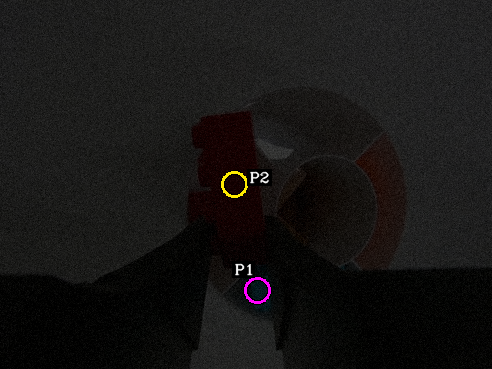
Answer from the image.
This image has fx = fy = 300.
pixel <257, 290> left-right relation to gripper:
right
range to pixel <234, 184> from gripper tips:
2.8 centimetres
